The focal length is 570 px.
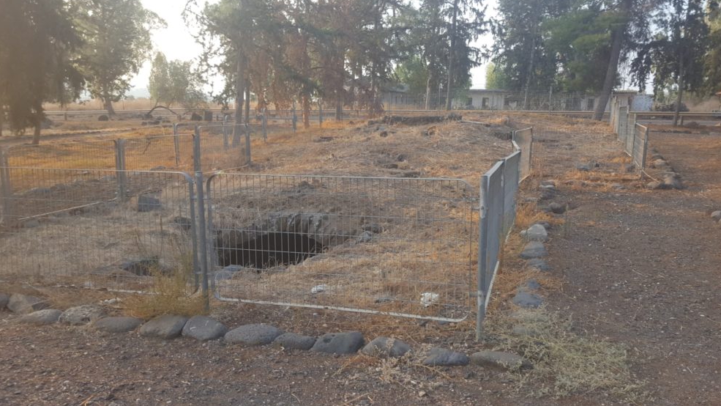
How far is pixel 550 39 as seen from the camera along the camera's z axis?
45.3 m

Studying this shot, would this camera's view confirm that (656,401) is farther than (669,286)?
No

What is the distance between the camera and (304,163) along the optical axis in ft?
54.3

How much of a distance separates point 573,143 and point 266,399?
72.4 ft

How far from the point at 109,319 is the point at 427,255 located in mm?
3344

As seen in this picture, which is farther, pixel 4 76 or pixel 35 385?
pixel 4 76

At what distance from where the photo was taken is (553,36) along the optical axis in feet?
141

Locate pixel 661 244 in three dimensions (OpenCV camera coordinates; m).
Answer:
(4.21, 0.58, 7.91)

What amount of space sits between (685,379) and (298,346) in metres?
2.86

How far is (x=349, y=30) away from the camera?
3398 cm

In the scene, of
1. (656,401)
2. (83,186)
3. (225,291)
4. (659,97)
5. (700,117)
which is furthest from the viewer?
(659,97)

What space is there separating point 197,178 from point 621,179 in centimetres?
1178

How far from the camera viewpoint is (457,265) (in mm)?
5831

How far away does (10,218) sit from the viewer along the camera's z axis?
6.97 m

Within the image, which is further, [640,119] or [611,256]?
[640,119]

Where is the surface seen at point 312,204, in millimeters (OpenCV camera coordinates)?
(-862, 20, 10235)

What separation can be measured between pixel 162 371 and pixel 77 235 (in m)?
3.65

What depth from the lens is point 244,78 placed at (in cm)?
2706

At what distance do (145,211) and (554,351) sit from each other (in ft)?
23.3

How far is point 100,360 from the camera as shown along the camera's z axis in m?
4.44

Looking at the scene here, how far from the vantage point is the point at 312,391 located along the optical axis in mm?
3903

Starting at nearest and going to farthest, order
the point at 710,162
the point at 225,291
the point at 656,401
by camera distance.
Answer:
the point at 656,401 < the point at 225,291 < the point at 710,162

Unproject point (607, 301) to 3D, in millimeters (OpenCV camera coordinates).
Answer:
(2438, 973, 5587)
